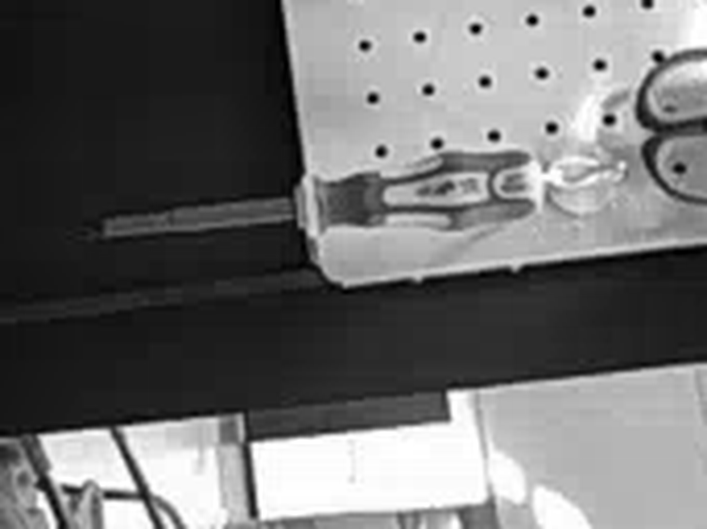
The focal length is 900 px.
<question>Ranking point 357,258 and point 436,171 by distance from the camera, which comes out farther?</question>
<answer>point 357,258</answer>
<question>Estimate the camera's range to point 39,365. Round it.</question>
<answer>20 inches</answer>
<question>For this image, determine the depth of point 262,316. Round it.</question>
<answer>20 inches</answer>
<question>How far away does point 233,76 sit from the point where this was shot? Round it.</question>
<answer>21 inches</answer>
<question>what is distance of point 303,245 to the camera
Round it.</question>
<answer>20 inches</answer>
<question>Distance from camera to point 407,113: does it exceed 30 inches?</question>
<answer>no</answer>
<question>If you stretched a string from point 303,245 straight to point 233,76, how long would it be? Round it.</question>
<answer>4 inches</answer>
